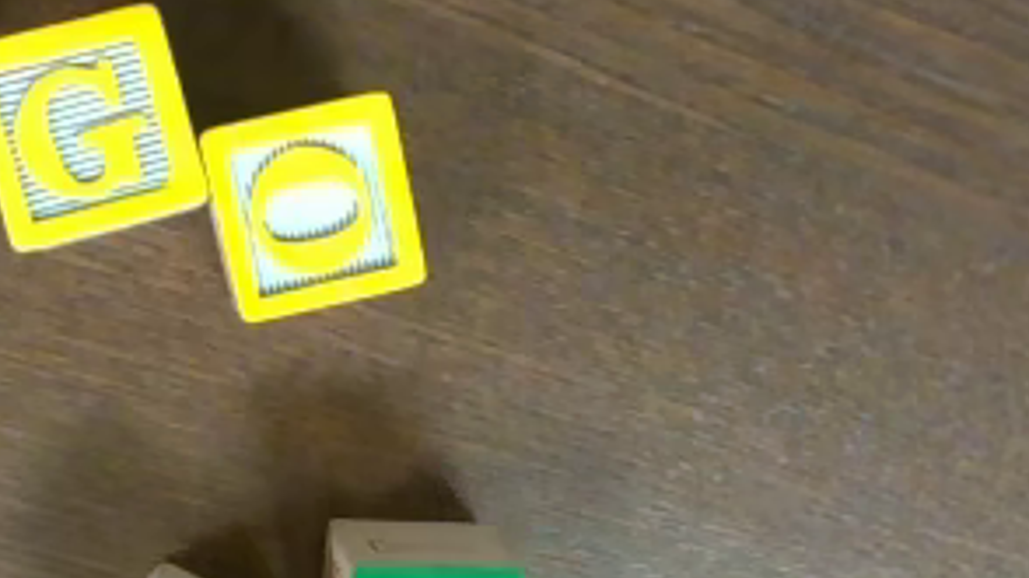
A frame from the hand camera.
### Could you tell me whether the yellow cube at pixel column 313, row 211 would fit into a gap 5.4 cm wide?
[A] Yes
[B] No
[A] Yes

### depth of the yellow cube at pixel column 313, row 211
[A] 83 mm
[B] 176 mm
[B] 176 mm

